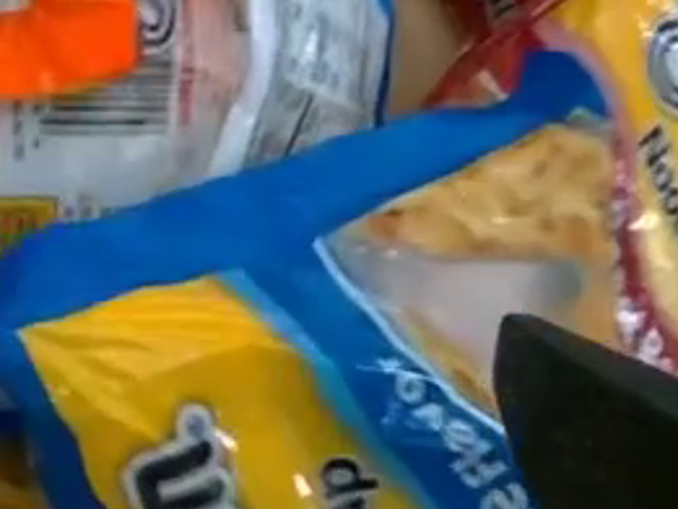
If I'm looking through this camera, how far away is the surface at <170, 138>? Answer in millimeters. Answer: ~139 millimetres
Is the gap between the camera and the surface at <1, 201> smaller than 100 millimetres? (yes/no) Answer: no
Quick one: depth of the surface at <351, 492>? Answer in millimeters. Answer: ~110 millimetres
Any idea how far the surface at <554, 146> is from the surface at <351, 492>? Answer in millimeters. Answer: ~64 millimetres
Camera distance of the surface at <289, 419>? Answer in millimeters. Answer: ~108 millimetres
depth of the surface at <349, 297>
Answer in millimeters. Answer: ~118 millimetres
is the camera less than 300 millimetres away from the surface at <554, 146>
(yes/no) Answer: yes
